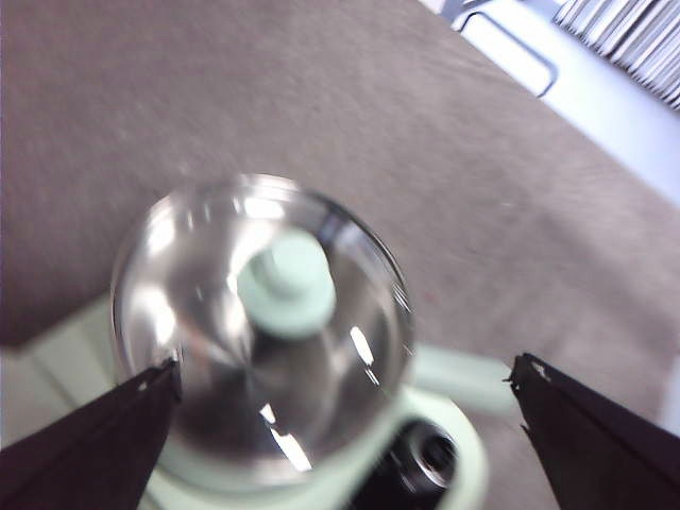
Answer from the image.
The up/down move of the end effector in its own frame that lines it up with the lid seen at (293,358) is 5.8 cm down.
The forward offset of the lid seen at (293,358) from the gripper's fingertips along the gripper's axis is 9.6 cm.
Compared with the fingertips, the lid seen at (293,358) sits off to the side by 2.7 cm left.
